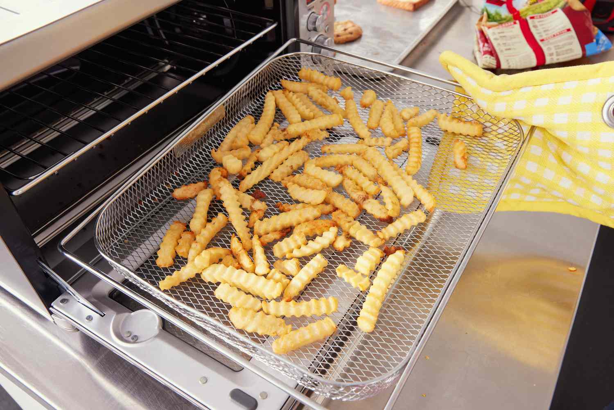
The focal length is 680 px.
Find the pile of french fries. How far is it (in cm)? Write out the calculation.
Position in the image: (308, 208)
Endpoints: (215, 294), (416, 107)
Size in the image = sqrt((416 - 215)**2 + (294 - 107)**2) = 275 px
True size ~ 24.6 cm
Distance = focal length * true size / size in the image = 680 * 24.6 / 275 = 60.8 cm
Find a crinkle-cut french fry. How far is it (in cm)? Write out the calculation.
Position in the image: (379, 291)
Endpoints: (361, 329), (399, 250)
Size in the image = sqrt((399 - 361)**2 + (329 - 250)**2) = 88 px
True size ~ 6.9 cm
Distance = focal length * true size / size in the image = 680 * 6.9 / 88 = 53.3 cm
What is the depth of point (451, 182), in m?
0.63
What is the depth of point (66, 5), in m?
0.47
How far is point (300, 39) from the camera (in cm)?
69.2
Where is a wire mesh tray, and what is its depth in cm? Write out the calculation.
Position in the image: (423, 243)
Endpoints: (110, 262), (494, 200)
Size in the image = sqrt((494 - 110)**2 + (262 - 200)**2) = 389 px
True size ~ 34.3 cm
Distance = focal length * true size / size in the image = 680 * 34.3 / 389 = 60.0 cm
